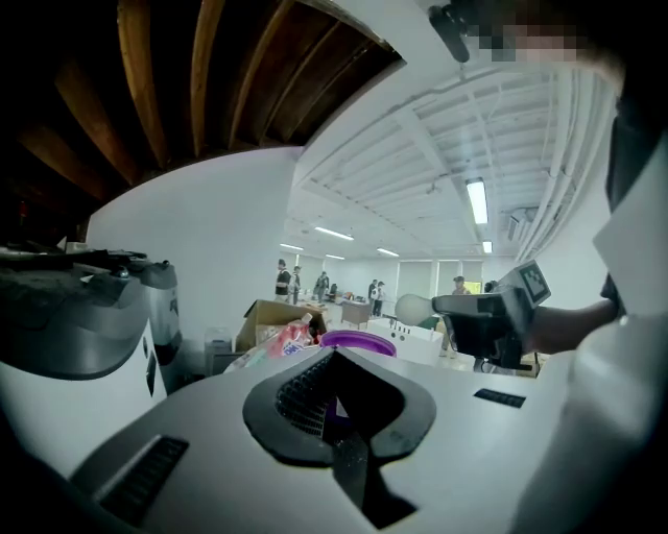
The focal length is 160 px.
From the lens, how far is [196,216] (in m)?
0.976

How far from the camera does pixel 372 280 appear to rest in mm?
5168

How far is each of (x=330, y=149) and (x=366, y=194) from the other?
51.93 inches

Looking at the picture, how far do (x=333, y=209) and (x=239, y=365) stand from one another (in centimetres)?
315.2

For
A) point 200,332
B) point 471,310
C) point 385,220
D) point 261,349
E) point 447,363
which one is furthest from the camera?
point 385,220

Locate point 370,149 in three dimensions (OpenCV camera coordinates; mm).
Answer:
(425, -1358, 1504)

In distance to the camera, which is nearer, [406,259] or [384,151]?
[384,151]

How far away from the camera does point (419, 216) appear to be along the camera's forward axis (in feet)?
9.554

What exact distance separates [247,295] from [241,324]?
281 mm

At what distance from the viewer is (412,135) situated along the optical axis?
39.46 inches

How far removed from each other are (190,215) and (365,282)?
4.868 m

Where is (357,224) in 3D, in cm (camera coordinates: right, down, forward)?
(61.9, -111.2, 377.5)

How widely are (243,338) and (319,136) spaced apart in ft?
5.676

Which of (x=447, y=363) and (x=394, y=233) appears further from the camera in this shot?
(x=394, y=233)

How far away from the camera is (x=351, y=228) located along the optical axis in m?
4.123

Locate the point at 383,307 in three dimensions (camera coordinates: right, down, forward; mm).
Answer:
(1699, 1243, 5028)

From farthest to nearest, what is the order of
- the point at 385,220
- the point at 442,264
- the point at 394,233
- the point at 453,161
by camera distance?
the point at 442,264 → the point at 394,233 → the point at 385,220 → the point at 453,161

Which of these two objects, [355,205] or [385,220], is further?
[385,220]

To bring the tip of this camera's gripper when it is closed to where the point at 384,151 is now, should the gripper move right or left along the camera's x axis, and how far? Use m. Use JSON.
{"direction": "right", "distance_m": 0.585}

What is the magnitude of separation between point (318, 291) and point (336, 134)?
4269mm

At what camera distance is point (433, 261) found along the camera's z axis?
456.6cm

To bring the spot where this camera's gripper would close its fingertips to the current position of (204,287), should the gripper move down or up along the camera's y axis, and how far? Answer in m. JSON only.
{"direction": "down", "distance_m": 0.087}

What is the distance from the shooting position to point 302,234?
4396mm

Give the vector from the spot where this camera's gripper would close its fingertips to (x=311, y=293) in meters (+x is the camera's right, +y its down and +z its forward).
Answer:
(-0.693, 0.735, 5.036)

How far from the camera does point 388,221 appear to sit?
3437mm

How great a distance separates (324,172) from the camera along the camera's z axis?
2.048m

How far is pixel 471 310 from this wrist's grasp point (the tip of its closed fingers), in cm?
18.9
